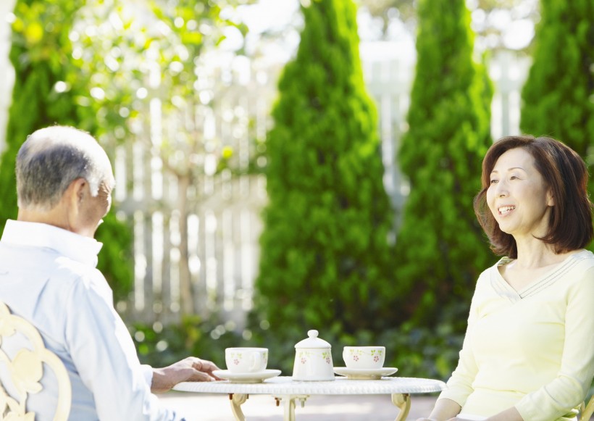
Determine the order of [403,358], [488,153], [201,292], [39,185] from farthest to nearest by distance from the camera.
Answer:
1. [201,292]
2. [403,358]
3. [488,153]
4. [39,185]

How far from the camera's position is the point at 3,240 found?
4.15 meters

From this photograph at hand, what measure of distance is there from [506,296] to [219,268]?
10.9 meters

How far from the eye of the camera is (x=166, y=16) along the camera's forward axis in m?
13.8

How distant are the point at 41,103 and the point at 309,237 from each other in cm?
236

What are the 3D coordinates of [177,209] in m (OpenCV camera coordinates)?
(-1.03, -0.01, 15.64)

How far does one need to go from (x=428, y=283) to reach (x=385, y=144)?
6.71ft

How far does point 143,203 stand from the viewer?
15.7 m

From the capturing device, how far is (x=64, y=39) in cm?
1405

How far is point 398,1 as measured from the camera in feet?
105

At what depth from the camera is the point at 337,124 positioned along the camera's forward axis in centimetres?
1402

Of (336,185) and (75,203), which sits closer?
(75,203)

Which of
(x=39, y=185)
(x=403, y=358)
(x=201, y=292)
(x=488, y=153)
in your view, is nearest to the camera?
(x=39, y=185)

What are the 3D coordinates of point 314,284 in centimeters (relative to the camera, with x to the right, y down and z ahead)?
(13, 57, 1389)

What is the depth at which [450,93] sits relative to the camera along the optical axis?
13.8 m

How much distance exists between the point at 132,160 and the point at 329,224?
2.64 m

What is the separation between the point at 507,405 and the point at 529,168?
675 mm

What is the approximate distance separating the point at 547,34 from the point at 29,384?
32.5 feet

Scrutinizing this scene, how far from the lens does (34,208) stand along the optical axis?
4.02 m

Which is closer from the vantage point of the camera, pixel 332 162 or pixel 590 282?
pixel 590 282

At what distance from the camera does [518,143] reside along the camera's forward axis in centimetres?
511

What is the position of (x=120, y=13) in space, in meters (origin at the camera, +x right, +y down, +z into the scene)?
(-1.34, -1.49, 13.76)
